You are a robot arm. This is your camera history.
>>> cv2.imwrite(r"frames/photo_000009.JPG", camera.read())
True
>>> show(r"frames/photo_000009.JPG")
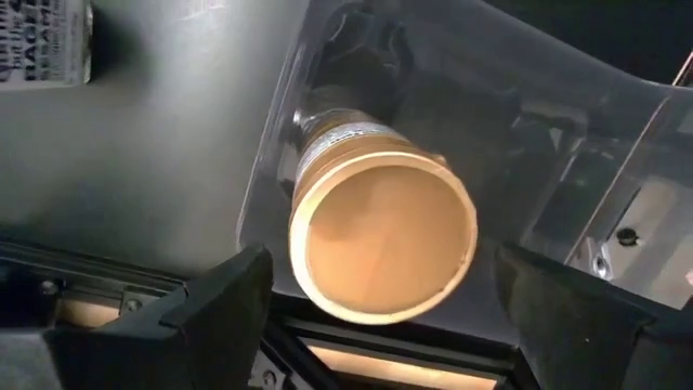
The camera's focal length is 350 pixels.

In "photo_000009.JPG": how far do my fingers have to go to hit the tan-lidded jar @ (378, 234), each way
left: 0.0 inches, up: 0.2 inches and forward: 0.3 inches
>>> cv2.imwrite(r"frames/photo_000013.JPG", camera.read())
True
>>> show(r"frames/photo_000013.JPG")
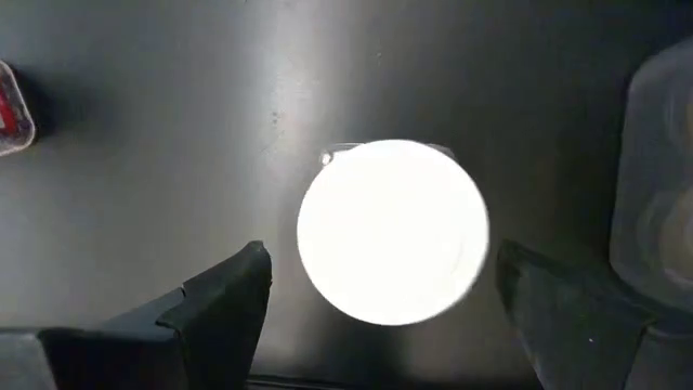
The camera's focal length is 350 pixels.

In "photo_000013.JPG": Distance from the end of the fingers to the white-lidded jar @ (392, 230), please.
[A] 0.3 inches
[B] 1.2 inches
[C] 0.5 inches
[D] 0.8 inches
[B]
